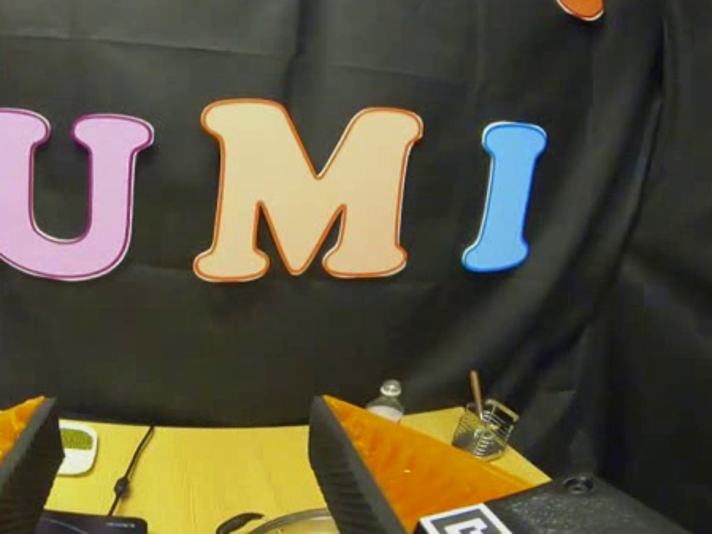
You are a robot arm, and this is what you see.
How far does the camera sit from the point at (172,525)?

546 millimetres

Can you measure the point at (172,525) to the point at (601,91)?

1049 millimetres

I wonder if the point at (143,439) is further away from the camera than the point at (601,91). Write 1 for yes and 0 for no.

0

How far does the camera sit from the point at (73,469)?

582 millimetres

Looking at this photo, what's the depth of the point at (359,45)?

696 millimetres

Estimate the real-world distance between the point at (230,51) and the point at (143,439).

687 millimetres

What is the true 3D distance from the point at (73,469) to the point at (400,504)?

673 millimetres

Is distance camera to the point at (230,51) smaller than 390 millimetres? Write 1 for yes and 0 for no.

0

